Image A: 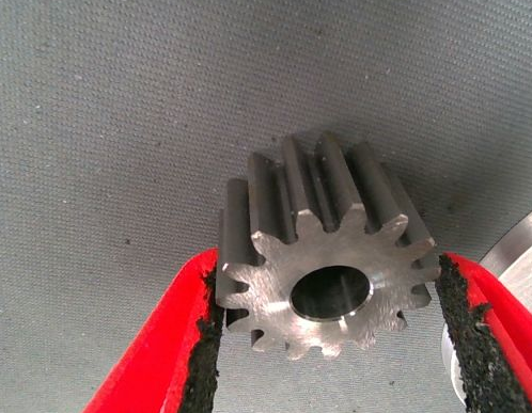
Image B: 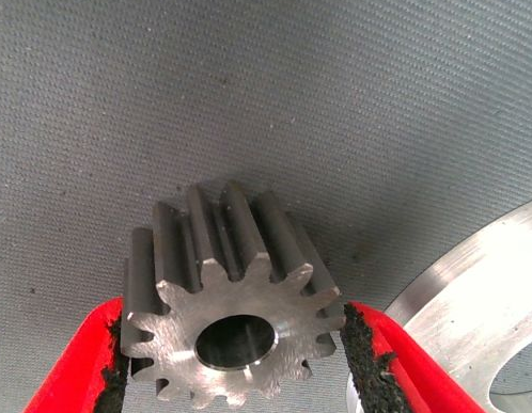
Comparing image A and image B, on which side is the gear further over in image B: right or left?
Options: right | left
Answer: left
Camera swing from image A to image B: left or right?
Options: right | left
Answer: right
